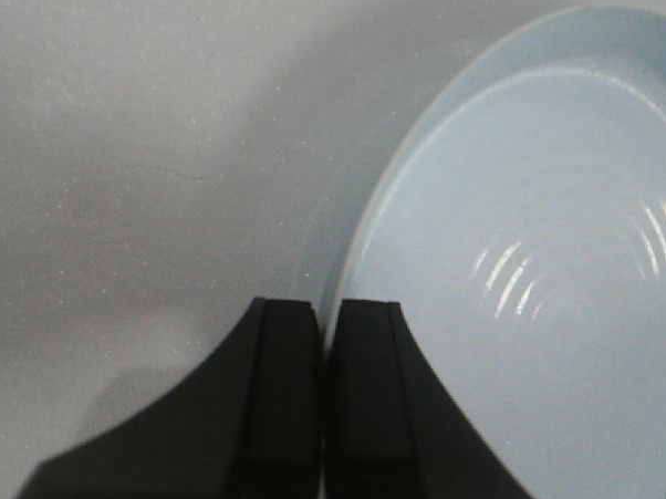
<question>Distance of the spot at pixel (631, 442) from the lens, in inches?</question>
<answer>8 in</answer>
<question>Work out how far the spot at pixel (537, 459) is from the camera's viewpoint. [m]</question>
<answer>0.18 m</answer>
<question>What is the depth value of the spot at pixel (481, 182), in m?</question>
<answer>0.15 m</answer>
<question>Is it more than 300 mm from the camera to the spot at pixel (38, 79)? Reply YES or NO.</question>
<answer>NO</answer>
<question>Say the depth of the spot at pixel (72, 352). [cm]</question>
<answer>13 cm</answer>
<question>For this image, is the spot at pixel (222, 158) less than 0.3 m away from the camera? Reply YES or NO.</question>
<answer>YES</answer>
